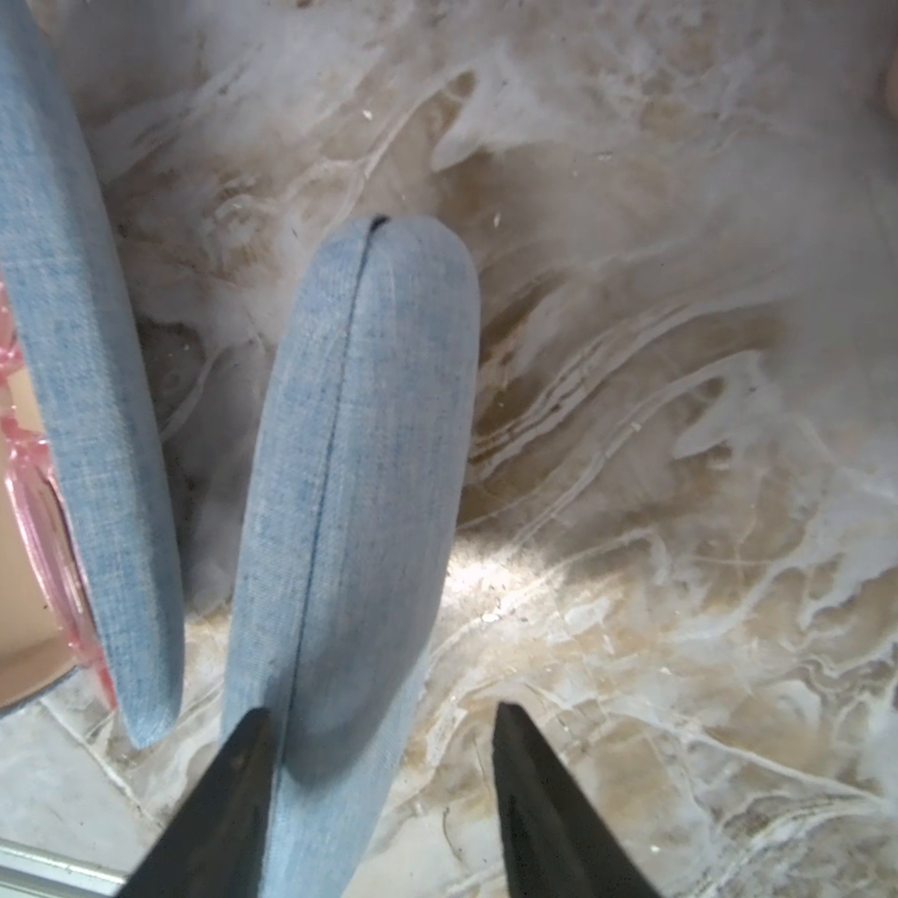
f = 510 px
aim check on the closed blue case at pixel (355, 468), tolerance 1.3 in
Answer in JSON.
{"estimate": false}

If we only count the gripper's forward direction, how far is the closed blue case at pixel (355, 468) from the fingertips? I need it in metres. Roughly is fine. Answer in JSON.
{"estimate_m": 0.01}

